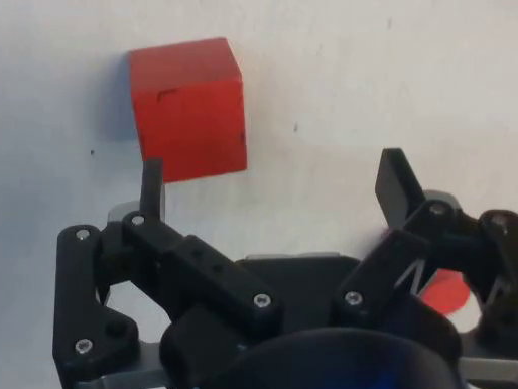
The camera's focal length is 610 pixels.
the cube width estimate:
4.8 cm
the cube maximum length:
6.9 cm
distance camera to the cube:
26.8 cm
